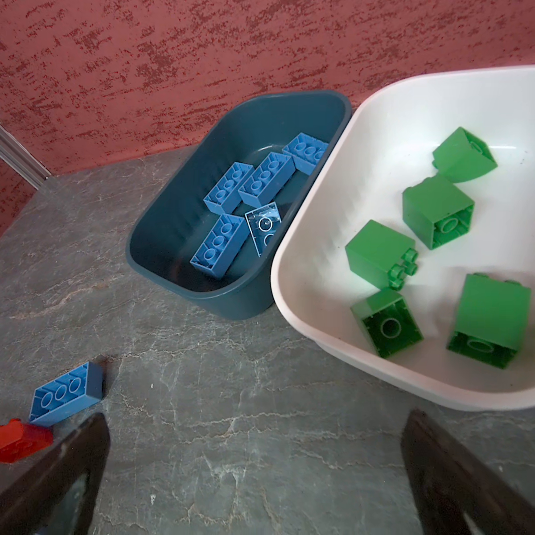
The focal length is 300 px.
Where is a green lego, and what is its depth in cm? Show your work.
Position in the image: (487, 339)
Opposite edges: (480, 361), (502, 281)
Size in the image = √((502 - 480)² + (361 - 281)²) = 83 px
True size ≈ 4.8 cm
Depth = focal length · true size / size in the image = 300 · 4.8 / 83 = 17.3 cm
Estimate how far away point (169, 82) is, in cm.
45.4
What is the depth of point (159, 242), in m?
0.33
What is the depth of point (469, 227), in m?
0.23
